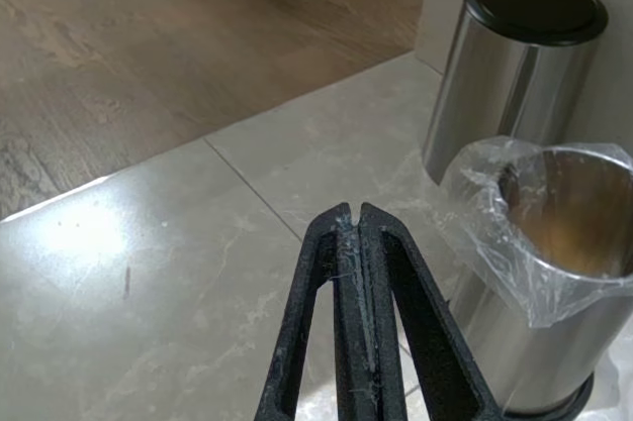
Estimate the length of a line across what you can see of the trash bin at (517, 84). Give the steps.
Physical size ≈ 19.6 cm
Edges: (447, 65), (574, 101)
Apparent size = √((574 - 447)² + (101 - 65)²) = 132 px
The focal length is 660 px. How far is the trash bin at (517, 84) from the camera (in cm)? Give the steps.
Depth = focal length · physical size / apparent size = 660 · 19.6 / 132 = 98.0 cm
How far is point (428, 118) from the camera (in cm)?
126.9
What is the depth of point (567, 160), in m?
0.744
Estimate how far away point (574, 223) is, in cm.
79.5
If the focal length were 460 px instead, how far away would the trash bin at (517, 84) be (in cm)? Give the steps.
Depth = focal length · physical size / apparent size = 460 · 19.6 / 132 = 68.3 cm
